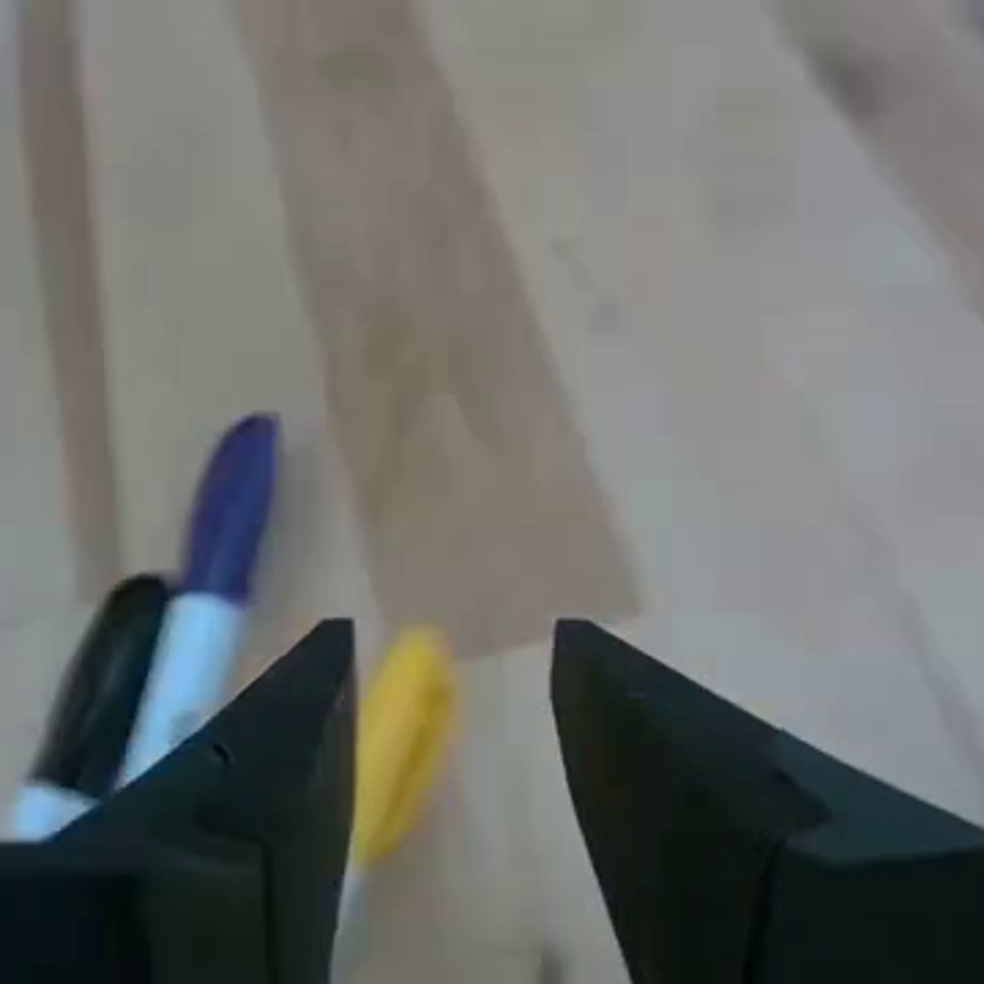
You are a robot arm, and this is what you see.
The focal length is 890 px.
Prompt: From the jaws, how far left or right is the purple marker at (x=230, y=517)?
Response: Left: 1.4 inches.

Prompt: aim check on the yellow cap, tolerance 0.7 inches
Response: No.

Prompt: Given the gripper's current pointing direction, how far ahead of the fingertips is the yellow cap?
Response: 0.8 inches.

